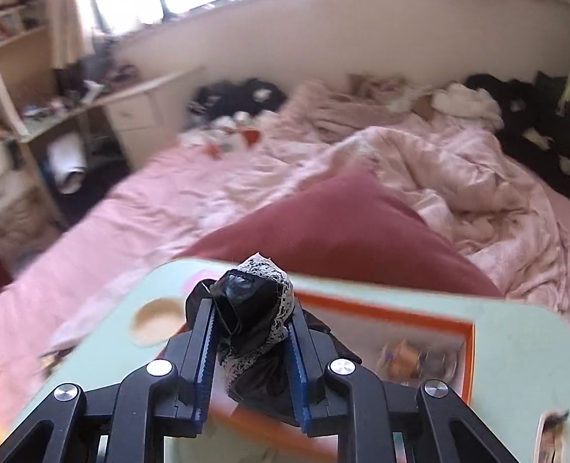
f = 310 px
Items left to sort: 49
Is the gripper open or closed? The gripper is closed around a piece of cloth.
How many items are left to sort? There are 49 items left to sort.
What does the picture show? A dark gripper holds a crumpled black and patterned cloth over a pale green table with an orange-edged tray, with a messy bed in the background.
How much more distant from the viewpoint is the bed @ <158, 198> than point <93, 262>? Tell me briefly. Estimated 21 centimetres.
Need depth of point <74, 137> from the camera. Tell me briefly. Its depth is about 154 centimetres.
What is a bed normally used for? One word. Sleeping
